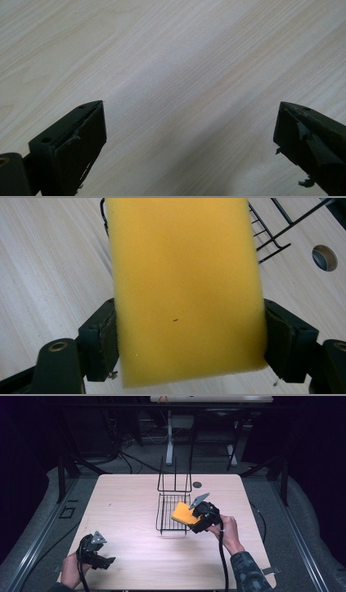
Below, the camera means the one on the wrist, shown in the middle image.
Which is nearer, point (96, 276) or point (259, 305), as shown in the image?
point (259, 305)

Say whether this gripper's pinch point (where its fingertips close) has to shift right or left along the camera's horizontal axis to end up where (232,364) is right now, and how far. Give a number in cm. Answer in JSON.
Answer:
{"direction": "right", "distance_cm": 1.9}

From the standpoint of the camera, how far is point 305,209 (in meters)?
0.318

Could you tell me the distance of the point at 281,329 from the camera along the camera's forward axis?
73 millimetres

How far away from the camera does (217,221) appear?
0.274 ft

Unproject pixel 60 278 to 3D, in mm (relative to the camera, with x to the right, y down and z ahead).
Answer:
(-135, -21, 213)

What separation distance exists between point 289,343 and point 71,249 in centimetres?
24.7

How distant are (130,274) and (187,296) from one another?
28 millimetres

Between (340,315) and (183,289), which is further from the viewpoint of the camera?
(340,315)

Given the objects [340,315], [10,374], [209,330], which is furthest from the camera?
[340,315]

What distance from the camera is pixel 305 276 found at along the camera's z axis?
0.914ft

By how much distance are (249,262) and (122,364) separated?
75mm

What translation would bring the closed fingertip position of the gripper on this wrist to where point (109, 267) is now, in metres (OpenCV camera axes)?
(-0.090, -0.042, 0.115)

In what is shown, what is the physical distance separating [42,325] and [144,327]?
7.04 inches

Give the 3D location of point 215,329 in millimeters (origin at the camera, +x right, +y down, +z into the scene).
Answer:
(19, 15, 80)

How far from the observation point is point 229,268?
0.270 ft

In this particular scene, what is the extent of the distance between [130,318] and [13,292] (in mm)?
202

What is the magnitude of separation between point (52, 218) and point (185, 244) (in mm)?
234

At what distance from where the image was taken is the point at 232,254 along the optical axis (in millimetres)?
83

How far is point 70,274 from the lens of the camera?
0.217m

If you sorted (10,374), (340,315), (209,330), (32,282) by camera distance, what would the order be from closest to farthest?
(209,330), (10,374), (32,282), (340,315)

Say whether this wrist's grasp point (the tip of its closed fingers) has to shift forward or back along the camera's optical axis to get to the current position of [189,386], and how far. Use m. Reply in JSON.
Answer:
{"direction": "forward", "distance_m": 0.095}

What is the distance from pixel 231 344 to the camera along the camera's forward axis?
0.264ft

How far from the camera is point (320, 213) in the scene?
1.053 ft

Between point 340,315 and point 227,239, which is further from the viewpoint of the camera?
point 340,315

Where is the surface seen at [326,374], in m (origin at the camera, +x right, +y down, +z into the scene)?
(0.049, 0.025, 0.057)

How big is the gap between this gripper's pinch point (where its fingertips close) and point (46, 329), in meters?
0.175
